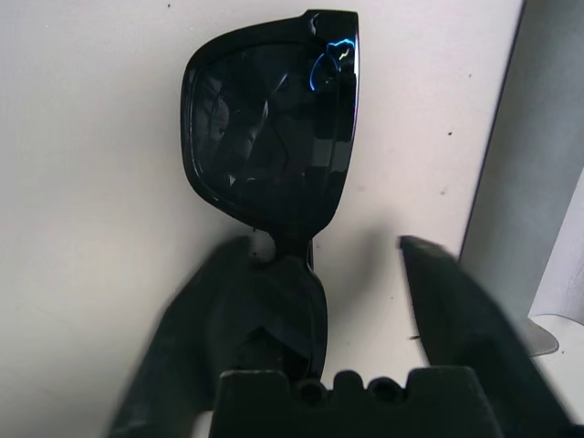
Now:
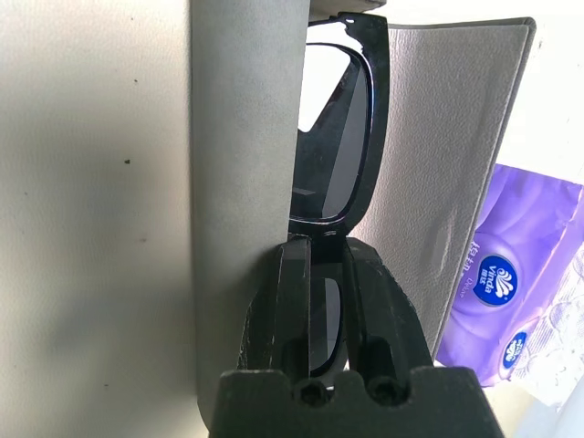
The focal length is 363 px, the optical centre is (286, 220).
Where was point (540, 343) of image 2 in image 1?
out of view
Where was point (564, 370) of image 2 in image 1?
out of view
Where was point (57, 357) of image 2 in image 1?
[367, 266]
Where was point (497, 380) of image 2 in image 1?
out of view
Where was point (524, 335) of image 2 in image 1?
out of view
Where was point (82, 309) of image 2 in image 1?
[388, 237]
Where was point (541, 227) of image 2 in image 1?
out of view
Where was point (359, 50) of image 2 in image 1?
out of view
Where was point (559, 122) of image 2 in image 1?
out of view
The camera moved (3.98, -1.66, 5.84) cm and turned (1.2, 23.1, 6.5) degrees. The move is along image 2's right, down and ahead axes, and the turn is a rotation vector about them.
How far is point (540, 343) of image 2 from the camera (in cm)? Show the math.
Match in image 1: out of view, so can't triangulate
Depth: about 20.3 cm
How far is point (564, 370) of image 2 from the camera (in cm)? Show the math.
Match in image 1: out of view, so can't triangulate
Depth: about 21.0 cm
